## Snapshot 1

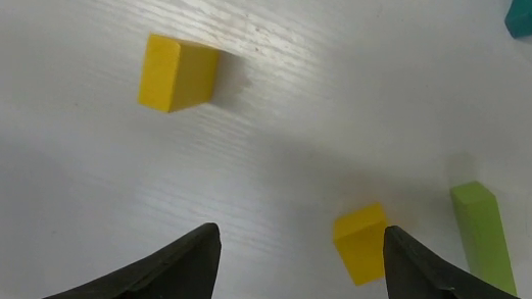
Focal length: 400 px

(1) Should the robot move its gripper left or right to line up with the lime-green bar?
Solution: Right
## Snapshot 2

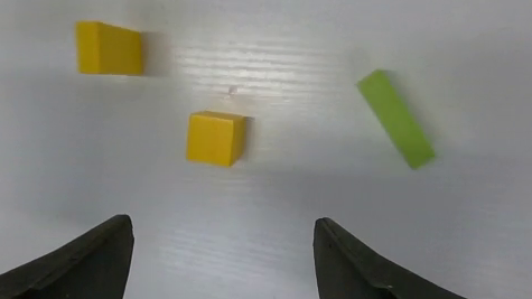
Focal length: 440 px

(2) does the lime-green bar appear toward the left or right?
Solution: Right
